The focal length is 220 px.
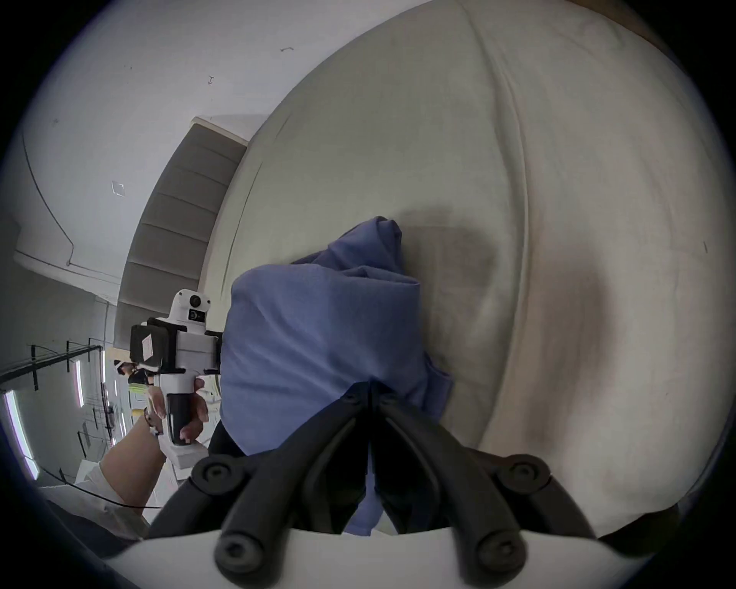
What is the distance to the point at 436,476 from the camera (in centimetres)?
4.4

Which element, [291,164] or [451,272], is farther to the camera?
[291,164]

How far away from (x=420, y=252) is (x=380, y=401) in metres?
0.081

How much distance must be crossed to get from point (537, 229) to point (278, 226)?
256 millimetres

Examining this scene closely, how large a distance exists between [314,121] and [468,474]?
16.83 inches

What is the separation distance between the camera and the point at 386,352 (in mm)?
108

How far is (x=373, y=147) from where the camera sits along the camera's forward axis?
0.543 ft

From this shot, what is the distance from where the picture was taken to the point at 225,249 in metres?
0.437

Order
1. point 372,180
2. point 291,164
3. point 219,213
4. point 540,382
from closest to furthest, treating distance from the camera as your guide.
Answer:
1. point 540,382
2. point 372,180
3. point 291,164
4. point 219,213

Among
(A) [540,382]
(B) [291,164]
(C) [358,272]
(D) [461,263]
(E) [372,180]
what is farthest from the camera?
(B) [291,164]

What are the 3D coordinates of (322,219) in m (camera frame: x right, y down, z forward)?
(-0.041, -0.068, 0.186)

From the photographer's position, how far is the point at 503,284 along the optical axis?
0.286ft

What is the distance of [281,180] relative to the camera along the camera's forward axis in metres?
0.284

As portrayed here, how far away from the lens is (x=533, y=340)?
74mm

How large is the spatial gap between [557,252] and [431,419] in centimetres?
9.0

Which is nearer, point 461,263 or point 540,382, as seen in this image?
point 540,382

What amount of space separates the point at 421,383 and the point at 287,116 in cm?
67.5

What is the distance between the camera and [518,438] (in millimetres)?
67

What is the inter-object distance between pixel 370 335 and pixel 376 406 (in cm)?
3.6

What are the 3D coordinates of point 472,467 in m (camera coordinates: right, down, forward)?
(0.030, 0.049, 0.044)

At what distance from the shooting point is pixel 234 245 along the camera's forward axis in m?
0.375

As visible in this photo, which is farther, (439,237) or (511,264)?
(439,237)

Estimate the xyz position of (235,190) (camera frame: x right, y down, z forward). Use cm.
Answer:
(-42.9, -33.8, 57.2)
